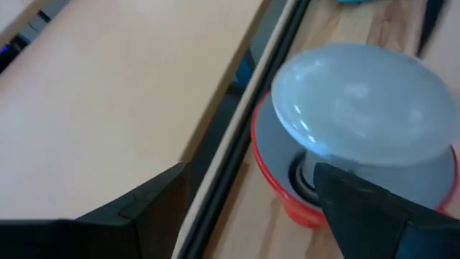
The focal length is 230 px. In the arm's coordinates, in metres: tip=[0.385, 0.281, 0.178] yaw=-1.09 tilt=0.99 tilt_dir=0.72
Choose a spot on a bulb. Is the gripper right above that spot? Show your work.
Bulb: at (364, 105)
Spot straight below the gripper: (297, 236)
Offset right in the image ≈ 0.056 m
Offset up in the image ≈ 0.028 m
Image right, in the arm's axes = (cos(yaw), sin(yaw)) = (cos(-1.09), sin(-1.09)) = (0.462, -0.887)
Image up, in the arm's axes = (-sin(yaw), cos(yaw)) = (0.887, 0.462)
Move = offset right × image right + offset up × image up = 0.056 × (0.462, -0.887) + 0.028 × (0.887, 0.462) = (0.051, -0.037) m
Goal = tip + move = (0.385, 0.281) + (0.051, -0.037) = (0.436, 0.244) m
Distance to move = √(0.051² + (-0.037)²) = 0.063 m
Lined up (within 0.02 m)? 0.063 ≥ 0.02, so no
